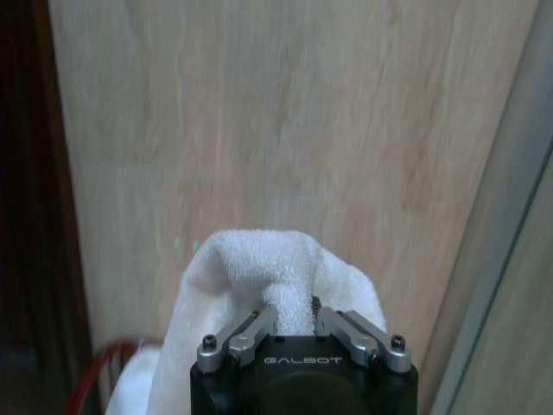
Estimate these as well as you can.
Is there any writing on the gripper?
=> Yes, there is
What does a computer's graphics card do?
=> It processes and renders images for display on a screen.
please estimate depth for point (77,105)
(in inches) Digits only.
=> 12.7
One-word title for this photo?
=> Grasping
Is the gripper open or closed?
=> Closed on something
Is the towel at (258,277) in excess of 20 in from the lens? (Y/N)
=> N
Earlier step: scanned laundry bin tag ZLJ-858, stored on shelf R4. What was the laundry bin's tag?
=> ZLJ-858
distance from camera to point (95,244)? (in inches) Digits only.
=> 14.7
